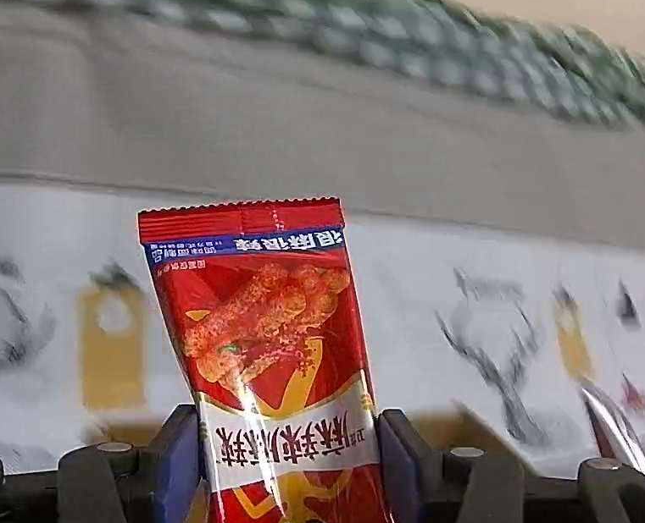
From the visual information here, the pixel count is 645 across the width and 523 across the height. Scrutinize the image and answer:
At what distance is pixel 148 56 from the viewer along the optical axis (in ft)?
1.77

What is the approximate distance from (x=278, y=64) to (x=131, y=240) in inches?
9.07

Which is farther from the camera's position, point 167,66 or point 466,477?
point 167,66

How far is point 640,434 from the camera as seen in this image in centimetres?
78.9

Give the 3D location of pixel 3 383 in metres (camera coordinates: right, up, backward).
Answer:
(-0.272, -0.104, -0.485)

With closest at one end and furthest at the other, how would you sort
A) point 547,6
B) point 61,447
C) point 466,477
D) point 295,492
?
point 466,477 → point 295,492 → point 61,447 → point 547,6

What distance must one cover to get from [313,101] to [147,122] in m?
0.18

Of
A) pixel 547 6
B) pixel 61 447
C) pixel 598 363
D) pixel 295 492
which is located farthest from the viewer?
pixel 547 6

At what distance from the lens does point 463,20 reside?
0.77 meters

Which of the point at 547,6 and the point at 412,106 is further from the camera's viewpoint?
the point at 547,6

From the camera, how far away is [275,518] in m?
0.14

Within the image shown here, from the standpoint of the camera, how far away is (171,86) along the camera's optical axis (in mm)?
557

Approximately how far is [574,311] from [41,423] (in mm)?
711

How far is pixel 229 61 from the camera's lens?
1.921ft

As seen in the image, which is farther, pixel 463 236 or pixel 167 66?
pixel 463 236

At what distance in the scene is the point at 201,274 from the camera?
0.538ft

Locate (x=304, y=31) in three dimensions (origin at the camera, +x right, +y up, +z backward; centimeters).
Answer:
(-1.7, 23.8, -62.4)

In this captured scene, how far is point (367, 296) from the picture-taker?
68.1 centimetres

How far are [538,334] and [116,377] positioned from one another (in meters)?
0.55

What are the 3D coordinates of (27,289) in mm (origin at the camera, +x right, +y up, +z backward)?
(-251, -24, -499)

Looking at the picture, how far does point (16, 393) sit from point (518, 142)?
68.9 centimetres

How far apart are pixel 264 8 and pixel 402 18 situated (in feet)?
0.59

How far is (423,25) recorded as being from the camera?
712mm
